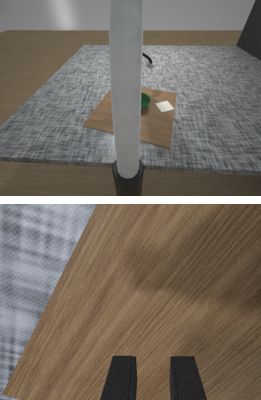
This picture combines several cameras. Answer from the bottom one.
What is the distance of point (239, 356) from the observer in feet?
0.536

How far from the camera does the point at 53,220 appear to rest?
12.1 centimetres

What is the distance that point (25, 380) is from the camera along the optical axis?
17.9 cm

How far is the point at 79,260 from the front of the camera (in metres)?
0.129

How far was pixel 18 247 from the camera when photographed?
0.423 feet

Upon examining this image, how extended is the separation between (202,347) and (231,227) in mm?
77

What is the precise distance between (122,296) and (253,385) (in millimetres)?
122

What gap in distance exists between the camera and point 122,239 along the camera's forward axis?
0.402ft

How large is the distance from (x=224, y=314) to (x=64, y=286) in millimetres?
92

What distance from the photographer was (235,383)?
0.178 m

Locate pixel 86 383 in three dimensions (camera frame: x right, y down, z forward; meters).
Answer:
(-0.031, 0.057, 0.179)

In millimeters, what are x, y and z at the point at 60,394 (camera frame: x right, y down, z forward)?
(-51, 68, 187)

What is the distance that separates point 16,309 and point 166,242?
9.3cm

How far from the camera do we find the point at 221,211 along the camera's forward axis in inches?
4.48

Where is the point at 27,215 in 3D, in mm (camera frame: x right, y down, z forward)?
(-47, -40, 120)

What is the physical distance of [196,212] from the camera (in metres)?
0.114
